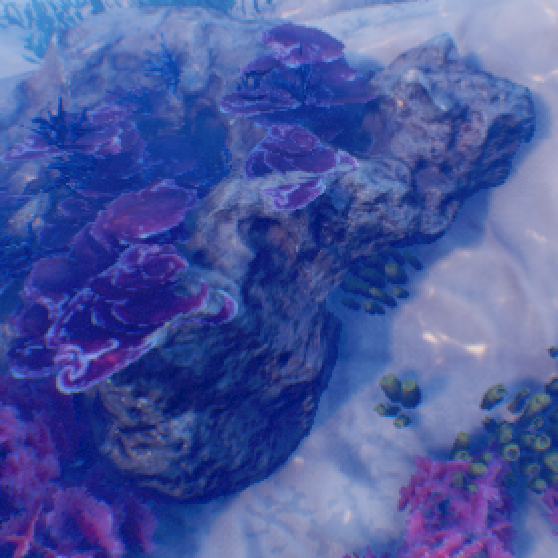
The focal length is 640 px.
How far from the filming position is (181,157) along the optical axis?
25.2ft

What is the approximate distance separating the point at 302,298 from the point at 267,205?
0.97 metres

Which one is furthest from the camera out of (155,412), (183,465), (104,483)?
(104,483)

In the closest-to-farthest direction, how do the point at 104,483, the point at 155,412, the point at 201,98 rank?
the point at 155,412 → the point at 104,483 → the point at 201,98

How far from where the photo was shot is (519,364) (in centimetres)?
693

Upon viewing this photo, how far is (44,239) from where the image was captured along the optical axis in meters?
6.83

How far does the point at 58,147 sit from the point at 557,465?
19.2 ft

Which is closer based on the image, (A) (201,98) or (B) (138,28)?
(A) (201,98)

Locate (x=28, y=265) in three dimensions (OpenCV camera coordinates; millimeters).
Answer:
(-2561, -198, 6730)

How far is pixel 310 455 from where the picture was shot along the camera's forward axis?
6901 millimetres

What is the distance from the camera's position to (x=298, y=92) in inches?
269

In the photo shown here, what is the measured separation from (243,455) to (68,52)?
5.80 m

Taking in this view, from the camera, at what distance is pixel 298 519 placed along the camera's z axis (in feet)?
21.0

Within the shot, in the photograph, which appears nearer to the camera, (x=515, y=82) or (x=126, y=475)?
(x=126, y=475)

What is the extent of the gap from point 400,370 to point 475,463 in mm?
1407

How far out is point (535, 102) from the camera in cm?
693

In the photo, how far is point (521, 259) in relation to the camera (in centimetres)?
701

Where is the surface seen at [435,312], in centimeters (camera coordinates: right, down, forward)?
(179, 33, 724)

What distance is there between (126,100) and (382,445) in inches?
203

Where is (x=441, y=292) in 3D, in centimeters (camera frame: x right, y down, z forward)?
(186, 11, 724)

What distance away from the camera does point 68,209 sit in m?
6.99

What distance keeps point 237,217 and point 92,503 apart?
2.75 m

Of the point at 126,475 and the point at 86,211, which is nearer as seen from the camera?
the point at 126,475
